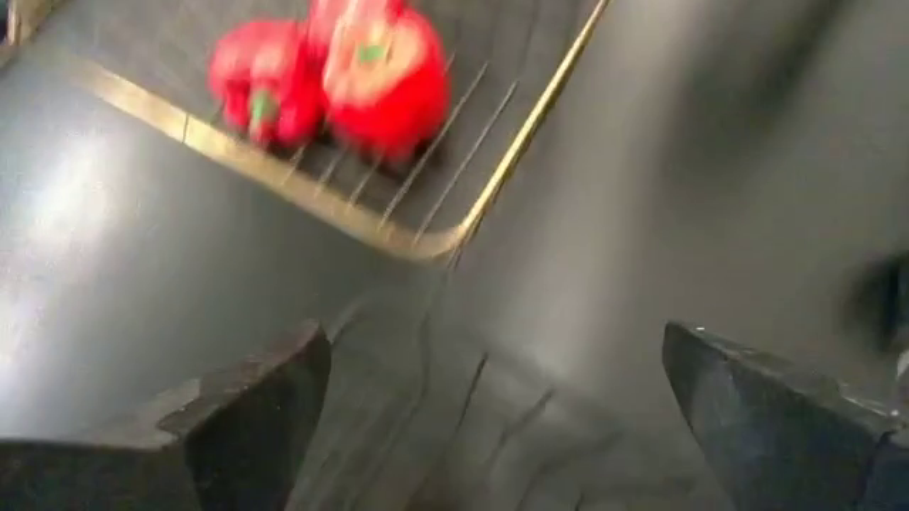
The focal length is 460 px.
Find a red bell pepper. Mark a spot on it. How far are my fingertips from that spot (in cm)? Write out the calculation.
Where the fingertips would meet: pixel (501, 340), depth: about 11.0 cm
Red bell pepper: pixel (384, 80), depth: about 27.3 cm
Ahead = object depth - fingertip depth = 27.3 - 11.0 = 16.3 cm
Right of the fingertips: about -5.4 cm
Down from the fingertips: about -12.6 cm
Straight-line distance = sqrt(ahead^2 + right^2 + down^2) = sqrt(16.3^2 + (-5.4)^2 + (-12.6)^2) = 21.3 cm
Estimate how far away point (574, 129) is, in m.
0.34
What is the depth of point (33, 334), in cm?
31.1
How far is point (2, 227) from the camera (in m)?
0.34
